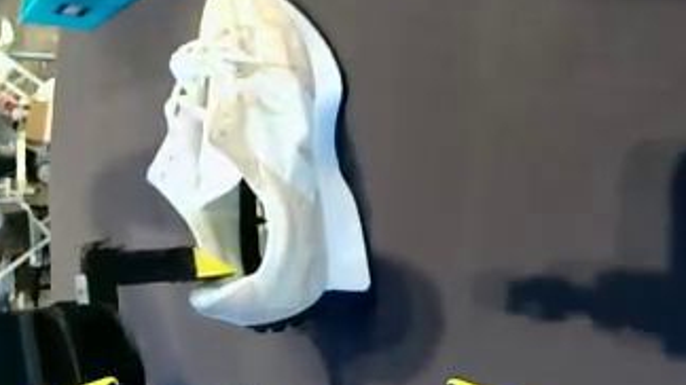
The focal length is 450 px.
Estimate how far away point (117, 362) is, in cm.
15.5
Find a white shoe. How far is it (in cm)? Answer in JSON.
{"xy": [250, 108], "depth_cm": 27.8}
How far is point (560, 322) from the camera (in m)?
0.226
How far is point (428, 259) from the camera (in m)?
0.291
